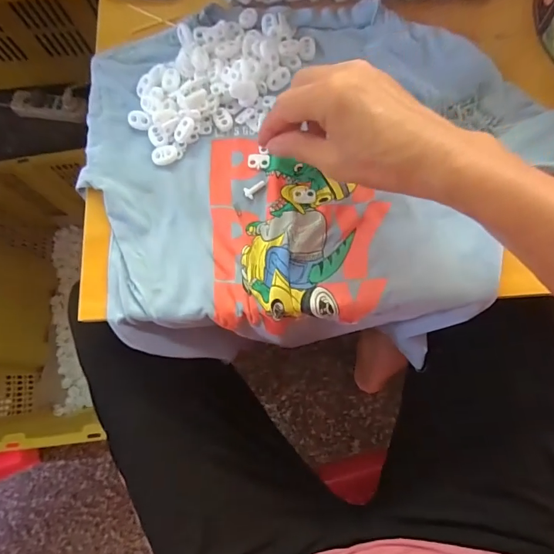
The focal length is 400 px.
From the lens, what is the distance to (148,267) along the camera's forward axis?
0.325 meters

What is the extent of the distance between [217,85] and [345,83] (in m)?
0.145

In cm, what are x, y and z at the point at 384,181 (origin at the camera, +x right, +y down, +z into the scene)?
(6.7, -6.0, 25.0)

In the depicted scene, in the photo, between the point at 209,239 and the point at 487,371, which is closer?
the point at 209,239

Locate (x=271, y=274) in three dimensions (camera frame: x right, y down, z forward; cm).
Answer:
(-0.4, -0.2, 31.6)

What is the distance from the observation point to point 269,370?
0.834m

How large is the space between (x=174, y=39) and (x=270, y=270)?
241 millimetres

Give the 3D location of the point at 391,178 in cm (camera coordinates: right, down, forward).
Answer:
(7.1, -6.1, 24.8)

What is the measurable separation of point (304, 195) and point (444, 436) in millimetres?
286

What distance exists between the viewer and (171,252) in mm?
328

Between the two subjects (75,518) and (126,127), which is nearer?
(126,127)

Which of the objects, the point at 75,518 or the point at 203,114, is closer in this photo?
the point at 203,114

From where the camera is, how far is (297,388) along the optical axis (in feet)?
2.682

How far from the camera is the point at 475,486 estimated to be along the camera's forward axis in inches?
15.00

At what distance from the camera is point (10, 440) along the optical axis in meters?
0.607

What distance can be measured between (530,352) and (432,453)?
0.466 feet

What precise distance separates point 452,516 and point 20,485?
2.692 ft

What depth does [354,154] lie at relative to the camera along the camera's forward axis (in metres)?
0.250

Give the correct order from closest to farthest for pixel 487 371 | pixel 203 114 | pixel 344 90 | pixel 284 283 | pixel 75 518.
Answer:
pixel 344 90
pixel 284 283
pixel 203 114
pixel 487 371
pixel 75 518

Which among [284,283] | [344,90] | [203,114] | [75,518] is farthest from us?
[75,518]

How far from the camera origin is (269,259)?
1.046 ft

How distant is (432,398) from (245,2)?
43.4 cm

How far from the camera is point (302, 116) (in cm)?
26.4
